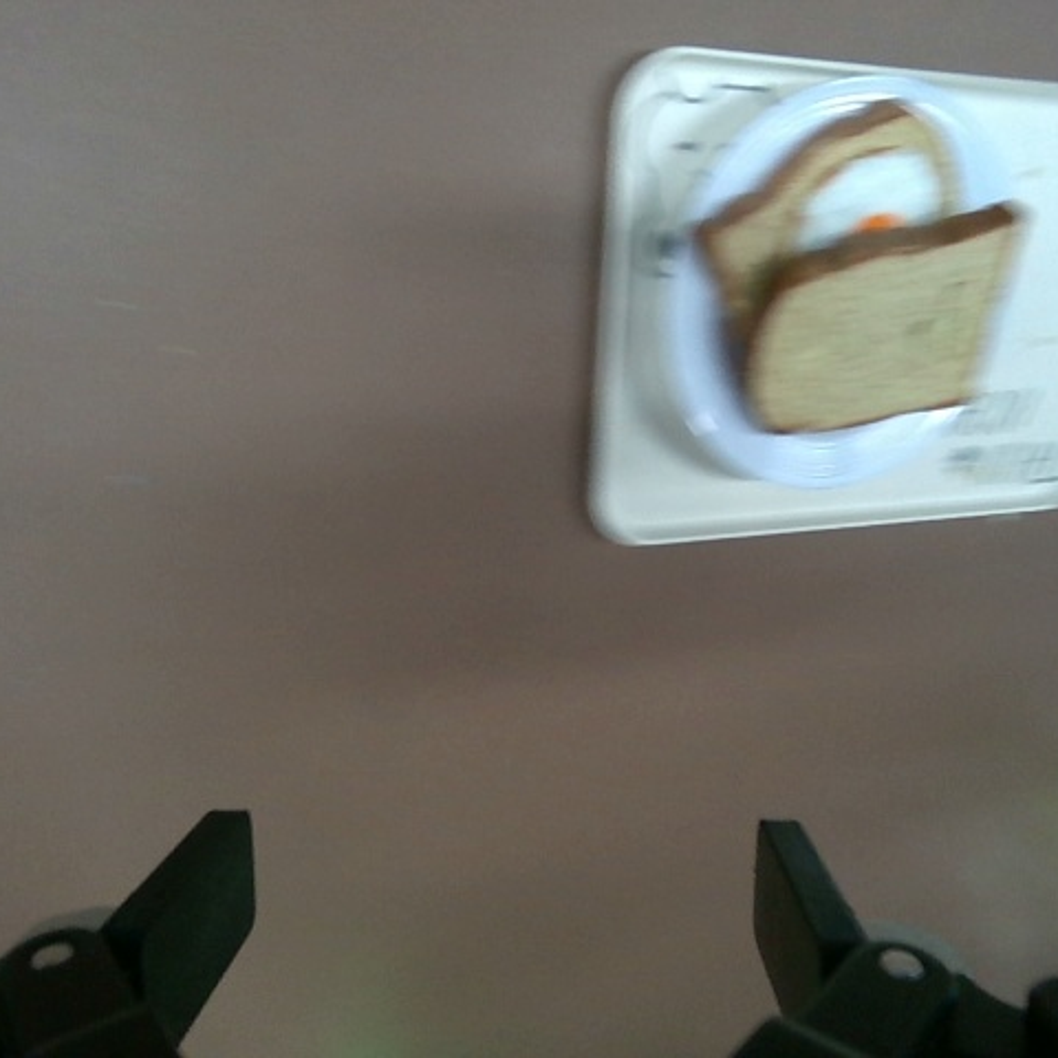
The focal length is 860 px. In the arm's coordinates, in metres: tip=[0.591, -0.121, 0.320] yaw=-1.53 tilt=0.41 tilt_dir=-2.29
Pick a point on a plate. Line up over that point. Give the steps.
Plate: at (713, 422)
Where the gripper would land: (356, 451)
Gap right in the picture: about 0.196 m
Gap up in the picture: about 0.004 m
Picture right, in the arm's axes = (cos(yaw), sin(yaw)) = (cos(-1.53), sin(-1.53)) = (0.041, -0.999)
Picture up, in the arm's axes = (-sin(yaw), cos(yaw)) = (0.999, 0.041)
Move = gap right * picture right + gap up * picture up = 0.196 * (0.041, -0.999) + 0.004 * (0.999, 0.041) = (0.012, -0.196) m
New position = tip + move = (0.591, -0.121) + (0.012, -0.196) = (0.603, -0.317) m
Length of the move = sqrt(0.012^2 + (-0.196)^2) = 0.196 m
Lined up already (within 0.02 m)? 0.196 >= 0.02, so no
